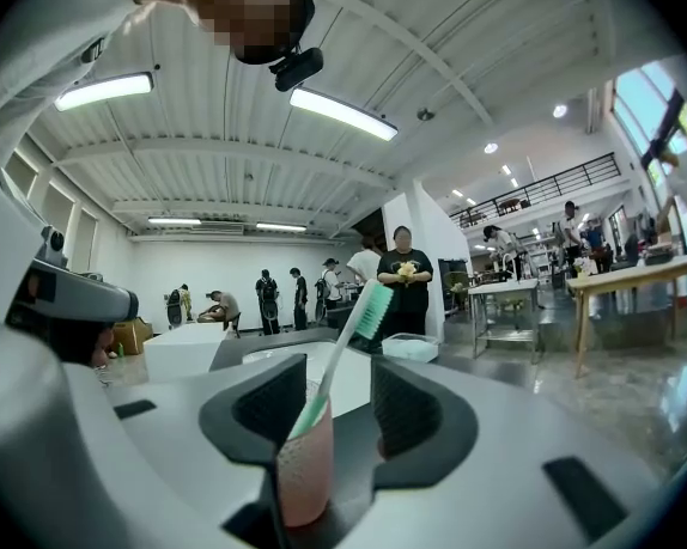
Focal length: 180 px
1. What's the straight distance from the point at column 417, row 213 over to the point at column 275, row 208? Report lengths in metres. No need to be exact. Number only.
2.5
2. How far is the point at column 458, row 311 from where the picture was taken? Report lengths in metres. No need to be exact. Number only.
2.6
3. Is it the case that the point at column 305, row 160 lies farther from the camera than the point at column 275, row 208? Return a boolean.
False
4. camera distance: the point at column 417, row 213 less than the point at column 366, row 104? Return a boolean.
False
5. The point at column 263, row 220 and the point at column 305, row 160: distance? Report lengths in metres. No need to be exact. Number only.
1.9
